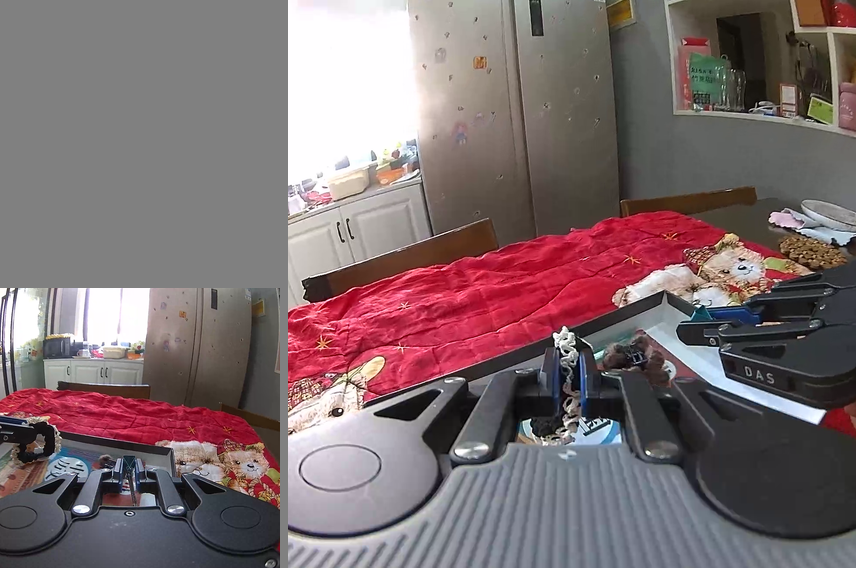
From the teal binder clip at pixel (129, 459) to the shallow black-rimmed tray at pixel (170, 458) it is 13.9 cm.
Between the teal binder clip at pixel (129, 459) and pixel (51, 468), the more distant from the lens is pixel (51, 468).
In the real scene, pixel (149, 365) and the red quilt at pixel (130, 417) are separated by 97.6 cm, point to point.
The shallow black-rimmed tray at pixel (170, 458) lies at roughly 25.6 cm from the camera.
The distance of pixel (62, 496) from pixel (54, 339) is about 218.9 cm.
